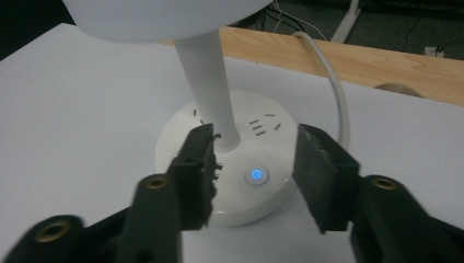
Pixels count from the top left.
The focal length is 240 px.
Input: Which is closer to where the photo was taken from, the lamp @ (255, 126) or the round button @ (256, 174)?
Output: The round button.
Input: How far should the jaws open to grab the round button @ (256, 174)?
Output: Around 16 millimetres.
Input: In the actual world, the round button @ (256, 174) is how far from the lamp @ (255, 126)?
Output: Around 43 millimetres.
